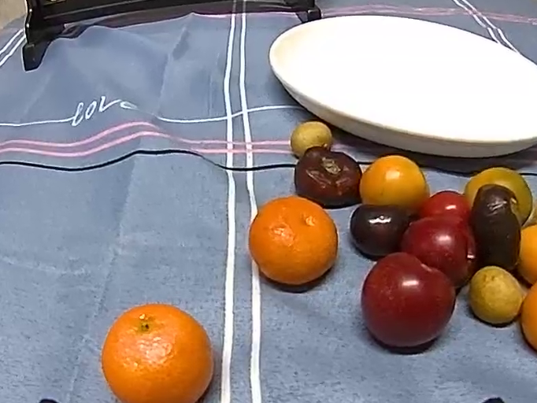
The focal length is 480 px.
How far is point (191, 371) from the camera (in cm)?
17.9
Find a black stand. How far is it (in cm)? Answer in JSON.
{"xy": [48, 17], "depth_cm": 50.9}
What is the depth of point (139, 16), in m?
0.564
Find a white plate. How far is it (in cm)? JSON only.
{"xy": [411, 85], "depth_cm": 39.1}
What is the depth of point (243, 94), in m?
0.381
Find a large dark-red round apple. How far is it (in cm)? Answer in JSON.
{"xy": [407, 298], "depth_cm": 19.5}
